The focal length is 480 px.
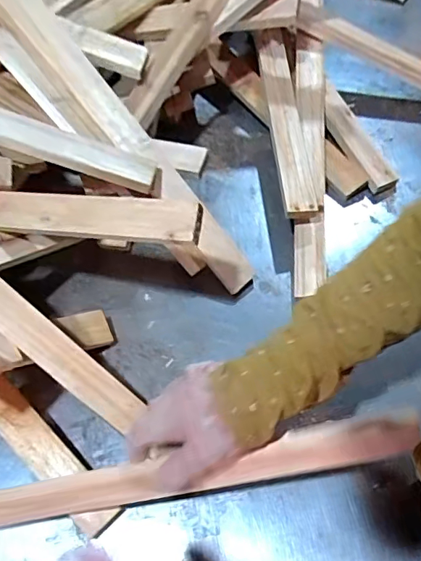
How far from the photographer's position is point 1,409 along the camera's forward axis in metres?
0.503

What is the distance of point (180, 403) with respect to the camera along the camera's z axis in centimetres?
37.5

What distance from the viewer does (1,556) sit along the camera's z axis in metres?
0.459

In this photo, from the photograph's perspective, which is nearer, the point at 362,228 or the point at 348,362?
the point at 348,362

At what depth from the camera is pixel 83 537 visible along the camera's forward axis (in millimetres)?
459

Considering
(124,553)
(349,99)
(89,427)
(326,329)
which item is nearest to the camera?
(326,329)

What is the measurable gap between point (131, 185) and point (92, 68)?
150 millimetres

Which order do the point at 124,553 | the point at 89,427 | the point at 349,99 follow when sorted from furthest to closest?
the point at 349,99, the point at 89,427, the point at 124,553

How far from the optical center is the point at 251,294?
1.962 ft

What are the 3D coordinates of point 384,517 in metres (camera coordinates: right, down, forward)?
(0.182, 0.247, 0.450)

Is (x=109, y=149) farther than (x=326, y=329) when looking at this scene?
Yes

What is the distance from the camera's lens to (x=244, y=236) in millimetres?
643

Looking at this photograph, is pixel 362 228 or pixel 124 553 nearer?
pixel 124 553

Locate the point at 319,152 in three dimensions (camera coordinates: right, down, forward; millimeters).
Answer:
(150, -164, 655)

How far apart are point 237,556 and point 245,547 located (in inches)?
0.45

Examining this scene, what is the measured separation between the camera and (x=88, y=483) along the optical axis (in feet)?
1.369

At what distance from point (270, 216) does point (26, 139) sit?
30.4cm

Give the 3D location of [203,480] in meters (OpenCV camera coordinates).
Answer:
(-0.005, 0.177, 0.399)

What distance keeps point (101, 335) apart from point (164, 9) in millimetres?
470

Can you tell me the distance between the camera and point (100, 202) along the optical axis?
503 mm

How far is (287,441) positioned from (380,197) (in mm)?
411

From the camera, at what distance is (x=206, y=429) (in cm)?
36.1

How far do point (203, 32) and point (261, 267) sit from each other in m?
0.300
